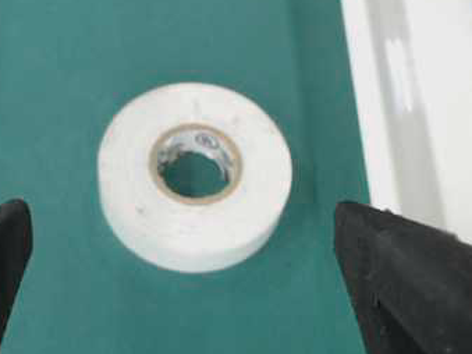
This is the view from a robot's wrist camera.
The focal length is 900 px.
Q: How wide must the gripper open to fit around the white tape roll at (209, 233)?
A: 7.3 cm
Q: Please tell me the depth of the white tape roll at (209, 233) as seen from the camera.
A: 33.3 cm
